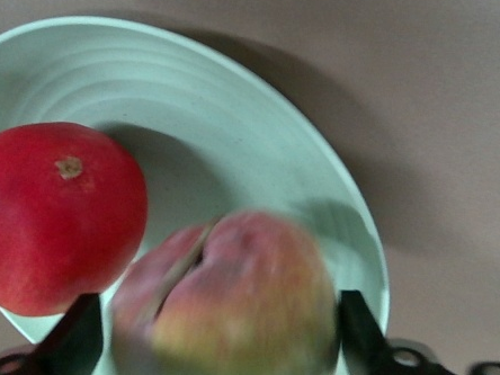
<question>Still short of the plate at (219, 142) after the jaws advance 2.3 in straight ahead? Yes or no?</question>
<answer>no</answer>
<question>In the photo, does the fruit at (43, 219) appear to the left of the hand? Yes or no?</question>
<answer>yes</answer>
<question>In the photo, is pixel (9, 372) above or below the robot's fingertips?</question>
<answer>below</answer>
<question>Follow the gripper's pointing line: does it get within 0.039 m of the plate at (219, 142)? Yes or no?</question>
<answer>no</answer>
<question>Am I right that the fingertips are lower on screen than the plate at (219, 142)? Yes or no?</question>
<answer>yes</answer>
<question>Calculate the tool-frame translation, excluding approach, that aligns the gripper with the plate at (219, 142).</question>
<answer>left: 0.1 in and up: 2.3 in</answer>
